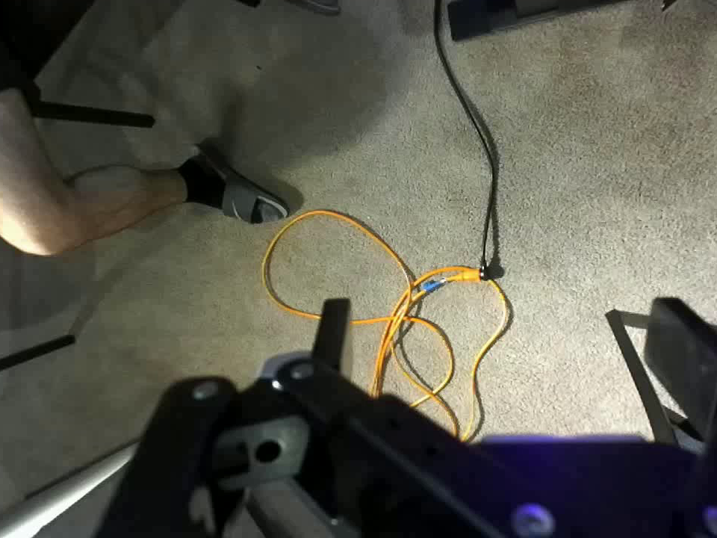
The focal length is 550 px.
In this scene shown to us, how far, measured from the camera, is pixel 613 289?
3.941 feet

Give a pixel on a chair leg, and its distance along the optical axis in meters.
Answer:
(635, 374), 0.960 meters

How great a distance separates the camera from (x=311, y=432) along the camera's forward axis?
0.109 meters

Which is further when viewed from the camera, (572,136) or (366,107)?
(366,107)

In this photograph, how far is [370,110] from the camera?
50.92 inches

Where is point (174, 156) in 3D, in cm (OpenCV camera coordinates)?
(-47.9, -29.5, 148.0)

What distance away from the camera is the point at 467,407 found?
136.4 centimetres

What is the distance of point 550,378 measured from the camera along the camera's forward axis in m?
1.286

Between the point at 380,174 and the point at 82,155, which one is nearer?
the point at 380,174

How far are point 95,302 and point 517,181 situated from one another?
1253mm

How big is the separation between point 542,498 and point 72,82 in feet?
5.704

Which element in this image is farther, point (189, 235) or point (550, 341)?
point (189, 235)

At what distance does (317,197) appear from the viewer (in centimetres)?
137.7

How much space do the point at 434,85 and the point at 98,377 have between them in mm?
1308

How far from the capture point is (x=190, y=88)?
1.425 m

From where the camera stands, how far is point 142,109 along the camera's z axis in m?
1.481

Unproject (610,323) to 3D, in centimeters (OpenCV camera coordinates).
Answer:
(55.6, 12.1, 117.0)

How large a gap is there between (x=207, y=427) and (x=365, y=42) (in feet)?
4.228
